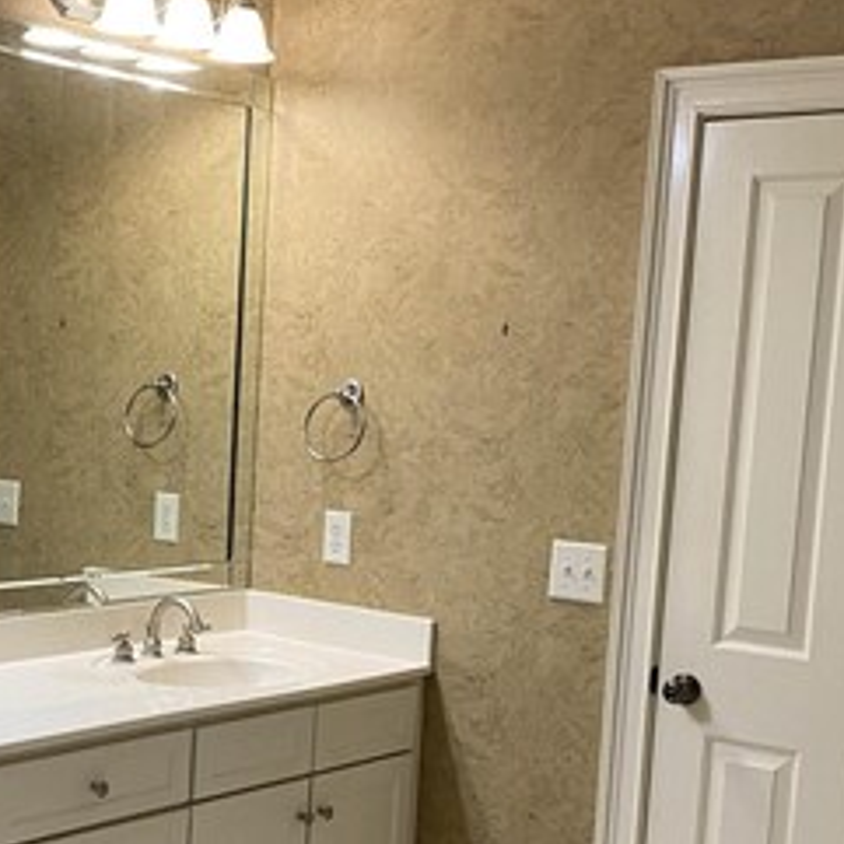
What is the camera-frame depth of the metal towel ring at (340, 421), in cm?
370.3
